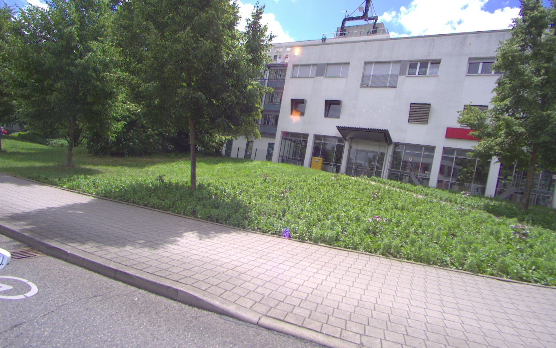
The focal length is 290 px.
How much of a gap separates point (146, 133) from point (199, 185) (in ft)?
38.2

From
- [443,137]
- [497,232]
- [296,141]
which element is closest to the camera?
[497,232]

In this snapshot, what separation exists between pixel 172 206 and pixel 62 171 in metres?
8.84

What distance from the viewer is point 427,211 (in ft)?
32.0

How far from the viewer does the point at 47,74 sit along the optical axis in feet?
41.7

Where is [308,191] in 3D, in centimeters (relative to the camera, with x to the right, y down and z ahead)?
(121, 38, 1186)

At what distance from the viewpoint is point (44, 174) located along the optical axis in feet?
38.8

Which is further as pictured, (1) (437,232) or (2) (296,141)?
(2) (296,141)

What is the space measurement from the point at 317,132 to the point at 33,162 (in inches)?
841

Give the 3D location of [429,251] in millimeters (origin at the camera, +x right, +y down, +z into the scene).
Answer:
(2988, 1329, 5695)

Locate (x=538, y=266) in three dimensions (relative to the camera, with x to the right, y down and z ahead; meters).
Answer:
(5.25, 1.64, 5.79)

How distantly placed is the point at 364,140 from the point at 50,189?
2273 cm

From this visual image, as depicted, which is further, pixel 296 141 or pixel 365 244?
pixel 296 141

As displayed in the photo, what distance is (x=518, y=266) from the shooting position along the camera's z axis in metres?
5.44

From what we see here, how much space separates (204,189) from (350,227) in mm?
5670

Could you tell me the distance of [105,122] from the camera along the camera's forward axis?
14246 millimetres

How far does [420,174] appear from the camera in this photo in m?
24.7

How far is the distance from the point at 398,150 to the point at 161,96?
20568 millimetres

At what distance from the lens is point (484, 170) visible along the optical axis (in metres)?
27.0

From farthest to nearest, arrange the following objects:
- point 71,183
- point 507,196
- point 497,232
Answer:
point 507,196 > point 71,183 > point 497,232

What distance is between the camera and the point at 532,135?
472 inches

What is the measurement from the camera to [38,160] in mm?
16446

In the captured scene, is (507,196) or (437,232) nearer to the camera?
(437,232)
